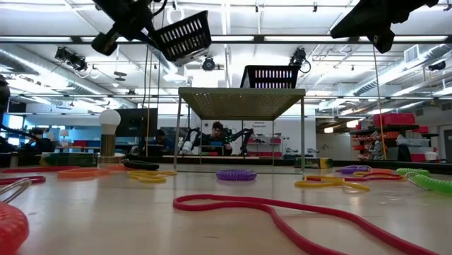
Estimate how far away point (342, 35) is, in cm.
37.6
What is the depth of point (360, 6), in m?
0.355
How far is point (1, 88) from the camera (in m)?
0.411
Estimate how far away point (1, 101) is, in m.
0.409
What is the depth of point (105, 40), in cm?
42.7
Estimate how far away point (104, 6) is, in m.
0.426
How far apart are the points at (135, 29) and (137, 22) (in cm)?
8.9
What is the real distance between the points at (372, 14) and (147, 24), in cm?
37.7
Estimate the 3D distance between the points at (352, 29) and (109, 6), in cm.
42.2
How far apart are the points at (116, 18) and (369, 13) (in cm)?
43.0
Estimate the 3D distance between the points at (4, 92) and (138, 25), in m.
0.280
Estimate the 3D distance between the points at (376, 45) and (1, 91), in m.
0.682
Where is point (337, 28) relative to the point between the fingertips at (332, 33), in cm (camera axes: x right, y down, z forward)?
0.4, -0.5, -0.8
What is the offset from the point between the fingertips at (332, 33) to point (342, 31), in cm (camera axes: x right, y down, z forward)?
1.1, 0.2, -1.3
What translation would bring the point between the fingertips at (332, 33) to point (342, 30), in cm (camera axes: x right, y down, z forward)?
1.0, 0.1, -1.5
